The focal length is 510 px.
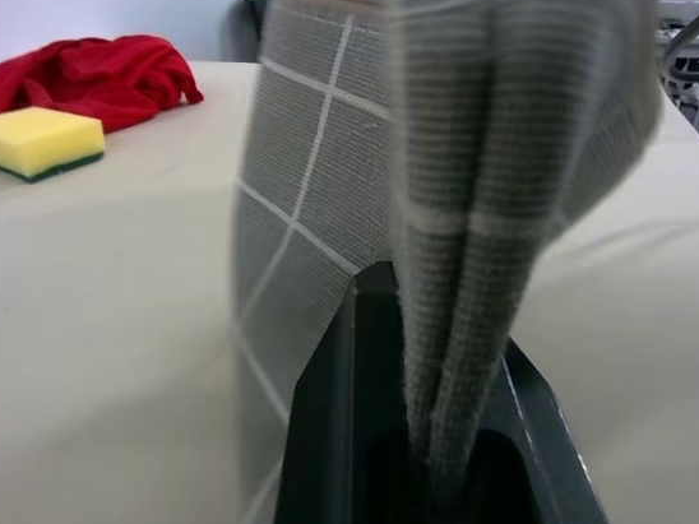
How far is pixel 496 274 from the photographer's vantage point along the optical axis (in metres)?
0.065

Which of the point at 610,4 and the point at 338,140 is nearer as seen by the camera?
the point at 610,4

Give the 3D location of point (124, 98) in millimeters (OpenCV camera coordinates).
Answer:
(-220, -160, 494)

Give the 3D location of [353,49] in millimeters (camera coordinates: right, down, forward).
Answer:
(1, -44, 104)

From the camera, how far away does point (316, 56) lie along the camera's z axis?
11.1 centimetres

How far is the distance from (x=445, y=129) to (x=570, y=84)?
0.016 m

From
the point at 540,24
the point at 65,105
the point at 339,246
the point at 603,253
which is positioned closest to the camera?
the point at 540,24

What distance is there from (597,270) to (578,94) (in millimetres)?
206

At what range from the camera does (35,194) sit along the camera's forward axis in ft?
1.157

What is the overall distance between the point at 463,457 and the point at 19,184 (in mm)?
407

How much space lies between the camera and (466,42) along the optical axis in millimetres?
62

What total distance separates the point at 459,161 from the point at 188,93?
1.798ft

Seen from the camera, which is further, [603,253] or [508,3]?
[603,253]

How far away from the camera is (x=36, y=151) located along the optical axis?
363mm

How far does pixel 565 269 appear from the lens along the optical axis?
0.807 ft

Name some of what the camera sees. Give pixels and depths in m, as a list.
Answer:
- grey plaid pouch (343, 195): 0.107 m

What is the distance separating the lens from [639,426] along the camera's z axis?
6.49 inches

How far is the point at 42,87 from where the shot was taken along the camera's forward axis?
1.615ft
